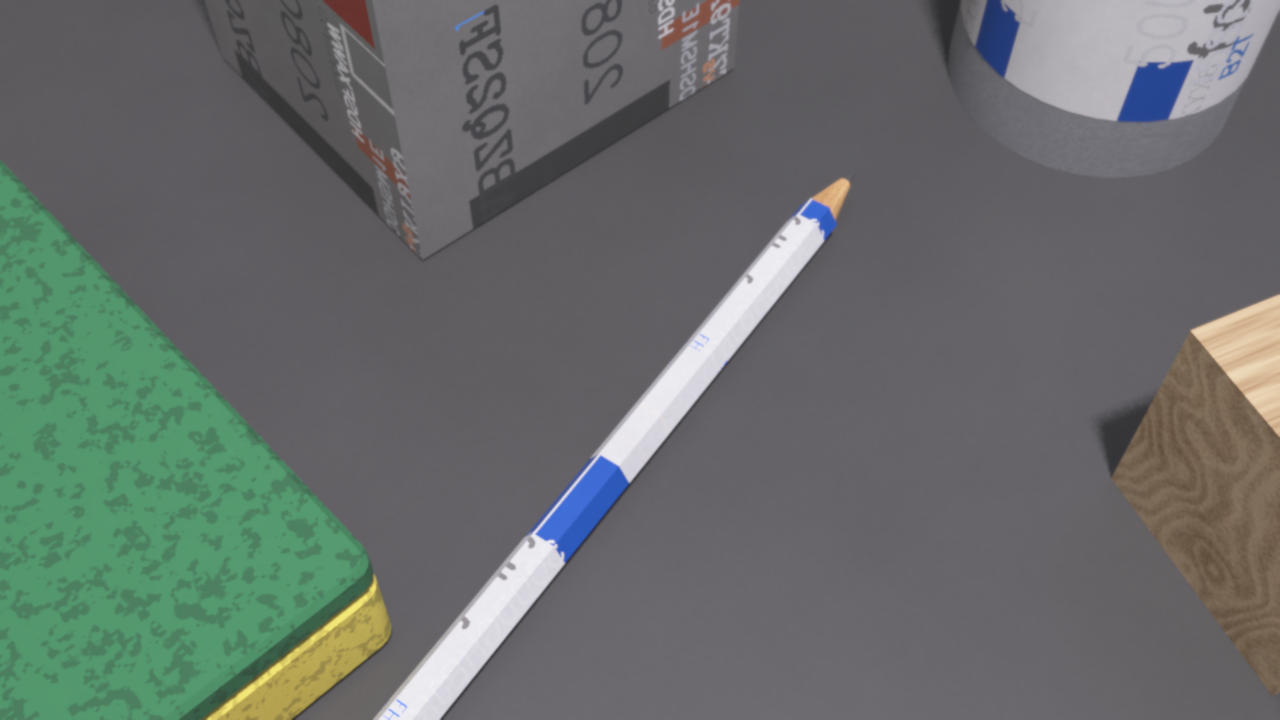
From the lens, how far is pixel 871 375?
0.24m

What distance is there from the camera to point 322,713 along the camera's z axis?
0.21 metres

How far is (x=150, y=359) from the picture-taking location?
216mm

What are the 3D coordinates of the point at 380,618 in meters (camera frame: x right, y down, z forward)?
(-0.038, 0.038, 0.208)

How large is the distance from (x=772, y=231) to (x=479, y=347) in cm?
5.9

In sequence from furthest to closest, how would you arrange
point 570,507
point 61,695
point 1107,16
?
point 1107,16, point 570,507, point 61,695

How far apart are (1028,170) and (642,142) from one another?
7.4 centimetres

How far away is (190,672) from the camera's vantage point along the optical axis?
0.19m

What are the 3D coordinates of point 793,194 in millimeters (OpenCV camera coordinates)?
(29, -31, 269)

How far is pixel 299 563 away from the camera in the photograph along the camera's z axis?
0.20 metres

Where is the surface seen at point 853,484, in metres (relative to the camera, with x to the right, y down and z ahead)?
(0.035, 0.020, 0.232)

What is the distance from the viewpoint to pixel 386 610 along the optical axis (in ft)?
0.70

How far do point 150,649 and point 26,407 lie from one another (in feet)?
0.15

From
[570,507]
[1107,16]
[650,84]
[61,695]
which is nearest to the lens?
[61,695]

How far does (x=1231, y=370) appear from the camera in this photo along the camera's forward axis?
0.642 feet

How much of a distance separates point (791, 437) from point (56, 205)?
0.14m

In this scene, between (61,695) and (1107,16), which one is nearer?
(61,695)

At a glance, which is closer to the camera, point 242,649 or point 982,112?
point 242,649

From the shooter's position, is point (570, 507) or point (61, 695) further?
point (570, 507)

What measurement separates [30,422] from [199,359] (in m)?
0.04

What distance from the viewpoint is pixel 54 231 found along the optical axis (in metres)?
0.23

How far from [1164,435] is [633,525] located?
0.08 metres

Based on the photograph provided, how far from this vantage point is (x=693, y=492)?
0.23 metres
